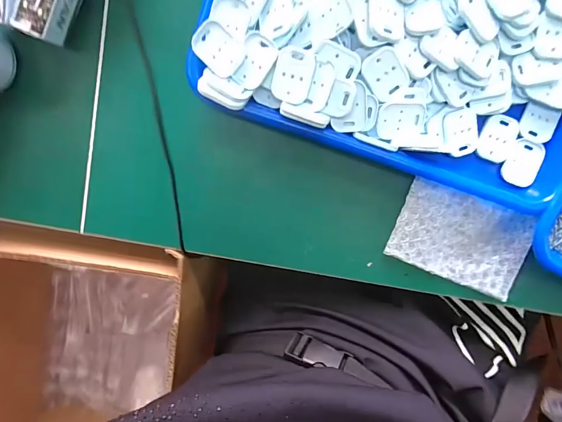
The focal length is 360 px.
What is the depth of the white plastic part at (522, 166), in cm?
31.8
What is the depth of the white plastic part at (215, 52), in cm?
27.9
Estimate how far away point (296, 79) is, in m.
0.28
